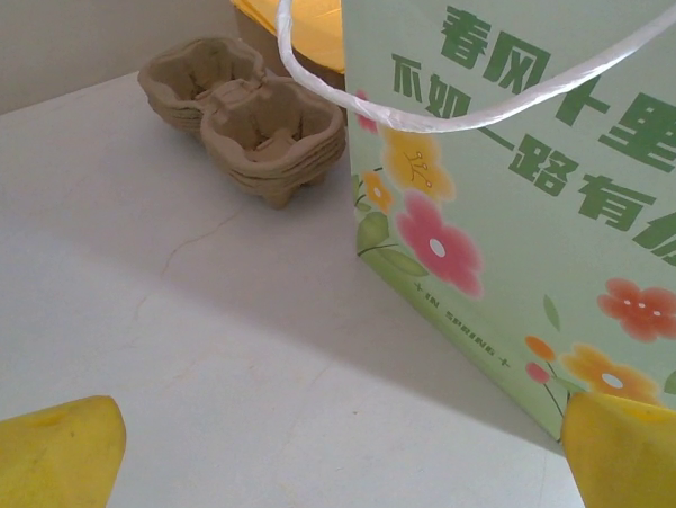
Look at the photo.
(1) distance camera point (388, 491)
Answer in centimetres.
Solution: 26.1 centimetres, roughly.
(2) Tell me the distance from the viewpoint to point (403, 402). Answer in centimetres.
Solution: About 29.1 centimetres.
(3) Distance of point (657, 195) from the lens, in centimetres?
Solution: Close to 13.1 centimetres.
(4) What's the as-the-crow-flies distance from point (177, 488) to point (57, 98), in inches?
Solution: Looks like 18.4 inches.
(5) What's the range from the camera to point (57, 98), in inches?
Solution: That's 20.1 inches.
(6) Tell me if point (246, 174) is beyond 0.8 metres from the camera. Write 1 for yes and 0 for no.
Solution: 0
